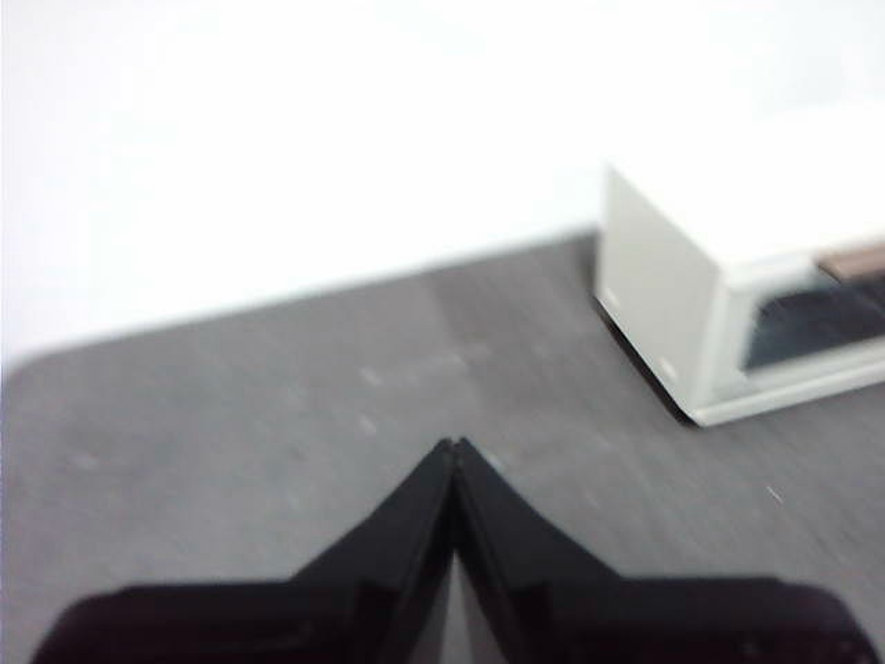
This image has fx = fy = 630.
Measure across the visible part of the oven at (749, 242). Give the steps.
True size ≈ 25.5 cm
Opposite edges: (728, 144), (786, 405)
Size in pixels = √((786 − 728)² + (405 − 144)²) = 267 px
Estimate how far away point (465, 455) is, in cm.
12.2
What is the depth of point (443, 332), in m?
0.763
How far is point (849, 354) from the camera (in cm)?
58.0
